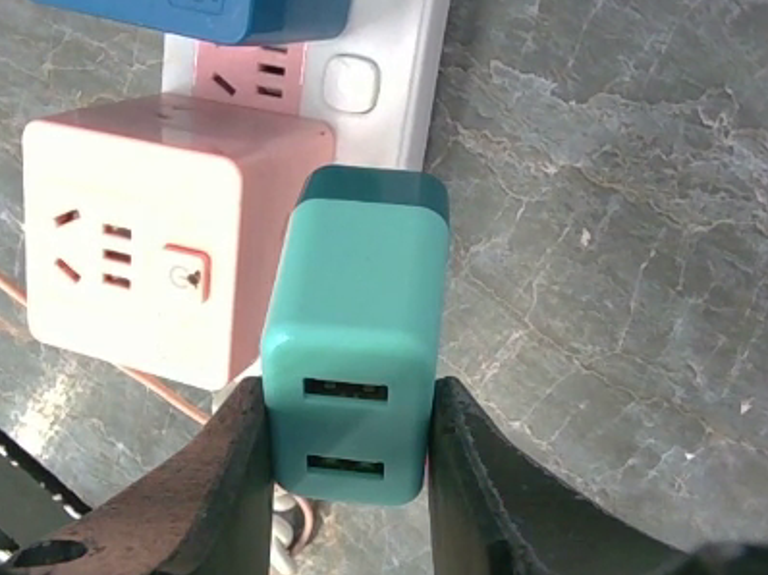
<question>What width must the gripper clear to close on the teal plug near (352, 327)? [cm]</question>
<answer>2.4 cm</answer>
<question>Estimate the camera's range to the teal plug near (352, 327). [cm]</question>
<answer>11.8 cm</answer>
